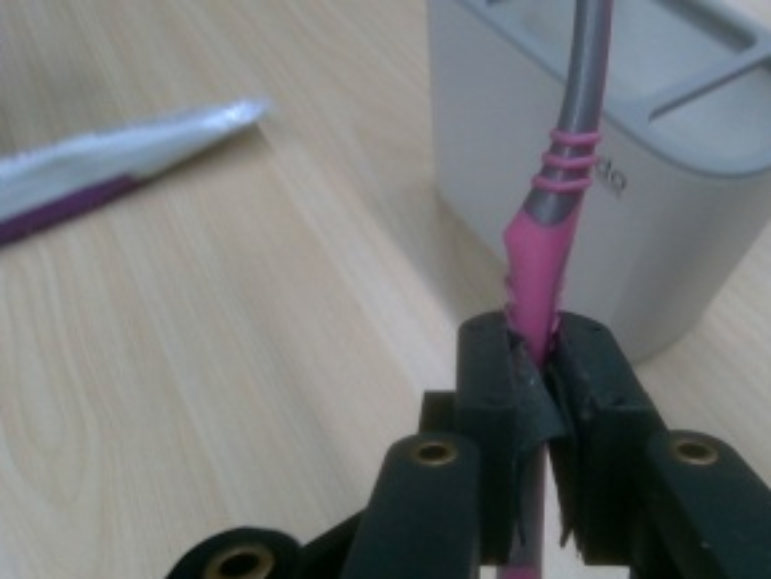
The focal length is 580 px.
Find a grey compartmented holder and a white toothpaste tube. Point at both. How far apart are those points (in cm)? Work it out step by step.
Grey compartmented holder: pixel (713, 110), depth ≈ 21.0 cm
White toothpaste tube: pixel (54, 174), depth ≈ 26.3 cm
Gap across the image ≈ 27.9 cm
Depth gap = 26.3 - 21.0 = 5.3 cm
Distance = √(gap across the image² + depth gap²) = √(27.9² + 5.3²) = 28.4 cm
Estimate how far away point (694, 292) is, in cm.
21.4
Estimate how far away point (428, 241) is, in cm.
28.3
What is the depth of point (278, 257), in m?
0.272
